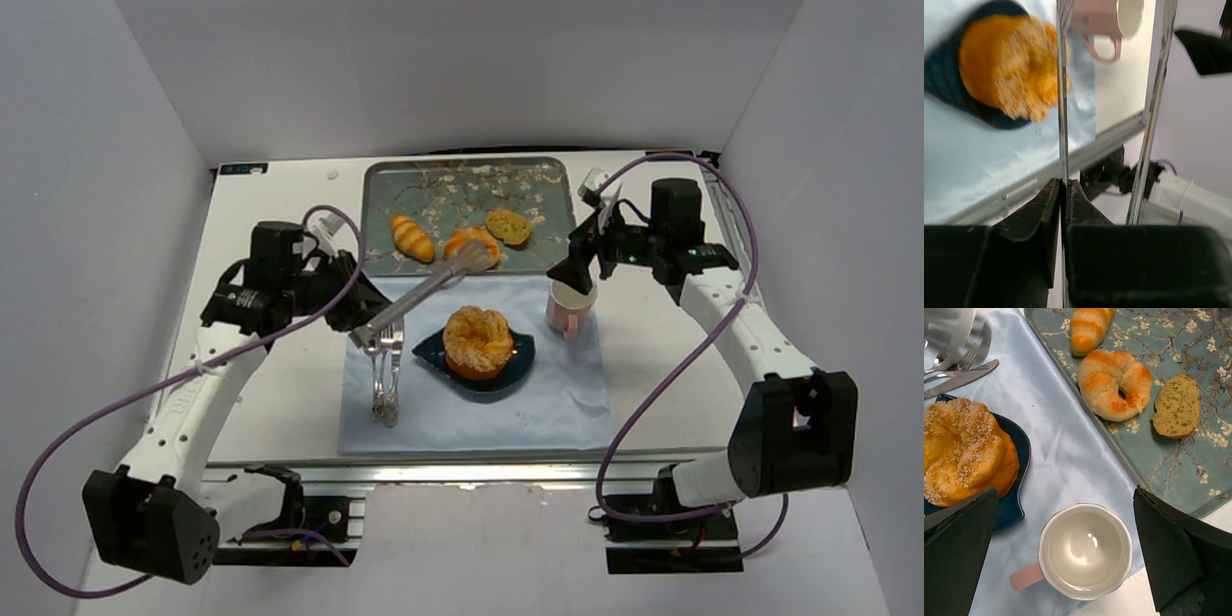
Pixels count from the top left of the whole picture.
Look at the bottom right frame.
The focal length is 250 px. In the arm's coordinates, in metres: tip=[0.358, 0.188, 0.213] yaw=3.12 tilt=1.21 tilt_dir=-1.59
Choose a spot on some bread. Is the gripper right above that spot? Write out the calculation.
Bread: pixel (954, 452)
Where the gripper would land: (1069, 513)
Error right in the image ≈ -0.133 m
Error up in the image ≈ 0.072 m
Image right, in the arm's axes = (cos(yaw), sin(yaw)) = (cos(3.12), sin(3.12)) = (-1.000, 0.022)
Image up, in the arm's axes = (-sin(yaw), cos(yaw)) = (-0.022, -1.000)
Move = error right · image right + error up · image up = -0.133 · (-1.000, 0.022) + 0.072 · (-0.022, -1.000) = (0.131, -0.075) m
New position = tip + move = (0.358, 0.188) + (0.131, -0.075) = (0.489, 0.113) m
Length of the move = √(0.131² + (-0.075)²) = 0.151 m
Lined up (within 0.02 m)? 0.151 ≥ 0.02, so no
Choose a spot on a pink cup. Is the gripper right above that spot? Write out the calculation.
Pink cup: pixel (1086, 552)
Where the gripper would land: (1069, 513)
Error right in the image ≈ 0.020 m
Error up in the image ≈ -0.035 m
Image right, in the arm's axes = (cos(yaw), sin(yaw)) = (cos(3.12), sin(3.12)) = (-1.000, 0.022)
Image up, in the arm's axes = (-sin(yaw), cos(yaw)) = (-0.022, -1.000)
Move = error right · image right + error up · image up = 0.020 · (-1.000, 0.022) + (-0.035) · (-0.022, -1.000) = (-0.019, 0.035) m
New position = tip + move = (0.358, 0.188) + (-0.019, 0.035) = (0.339, 0.223) m
Length of the move = √((-0.019)² + 0.035²) = 0.040 m
Lined up (within 0.02 m)? 0.040 ≥ 0.02, so no
